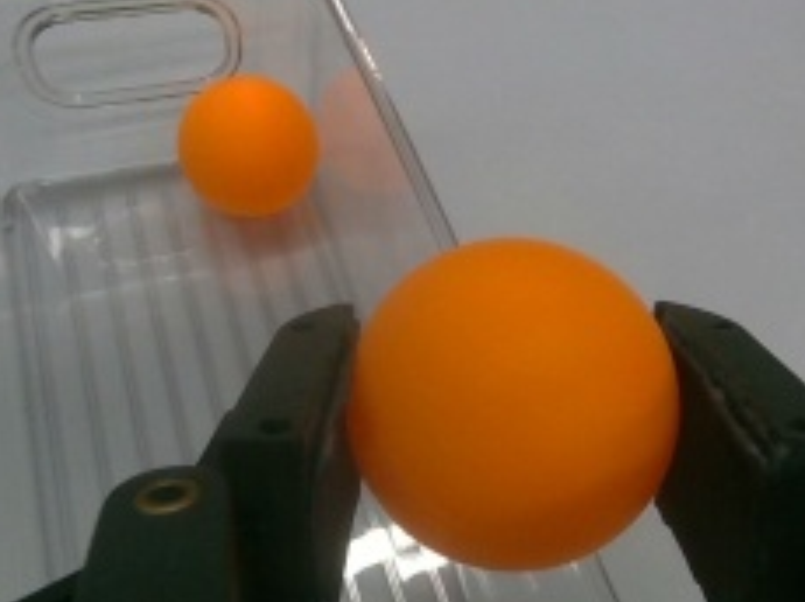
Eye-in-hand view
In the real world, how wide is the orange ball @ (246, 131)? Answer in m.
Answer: 0.037 m
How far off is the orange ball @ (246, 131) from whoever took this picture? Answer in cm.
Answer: 20.6 cm
